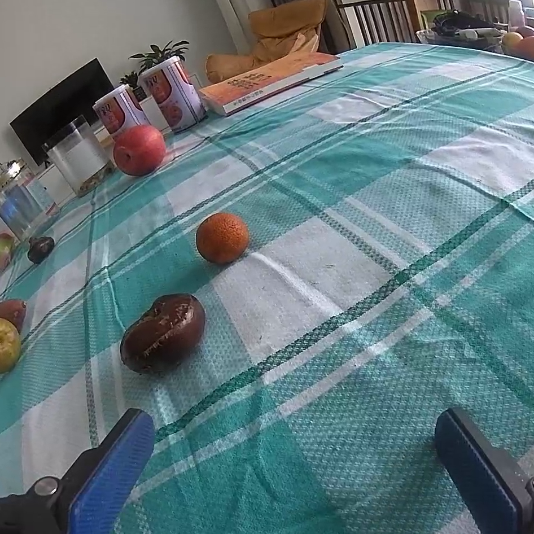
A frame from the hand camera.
### To reach the apple starting at the orange @ (223, 237), which would be the wrong way to move in the image, right or left?
a: left
b: right
b

### Reading the objects left to right like words in a sentence, does the orange @ (223, 237) come before or after the apple?
a: before
b: after
b

### For the dark brown fruit @ (163, 333) to come late in a sideways sweep across the picture, which side should the sweep start on, left or right?
a: right
b: left
a

### Calling sorted(objects, key=lambda o: o.y) on pixel coordinates with y pointing down, which is last, the apple or the orange @ (223, 237)?
a: the orange
b: the apple
a

### In top-left-origin pixel coordinates, would checking whether the y of the apple is below the y of the dark brown fruit @ (163, 333) numerically return true?
a: yes
b: no
a

### If something moved straight from the lens to each object at the same pace, which trip, to the dark brown fruit @ (163, 333) or the apple, would be quicker?
a: the dark brown fruit
b: the apple
a

